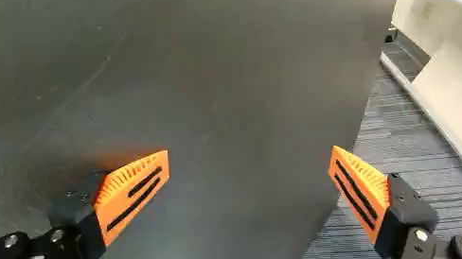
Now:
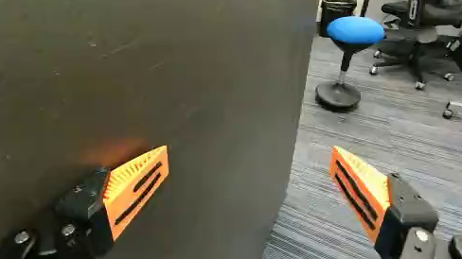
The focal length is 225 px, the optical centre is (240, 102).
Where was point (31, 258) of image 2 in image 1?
on the gripper
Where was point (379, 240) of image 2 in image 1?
on the gripper
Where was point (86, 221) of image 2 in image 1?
on the gripper
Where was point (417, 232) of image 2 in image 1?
on the gripper
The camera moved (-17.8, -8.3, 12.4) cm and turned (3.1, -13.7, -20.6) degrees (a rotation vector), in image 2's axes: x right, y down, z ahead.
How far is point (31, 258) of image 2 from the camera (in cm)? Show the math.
In image 1: it moves with the camera, so can't triangulate
Depth by eye ≈ 9.7 cm
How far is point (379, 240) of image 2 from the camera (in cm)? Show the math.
In image 1: it moves with the camera, so can't triangulate
Depth by eye ≈ 11.7 cm
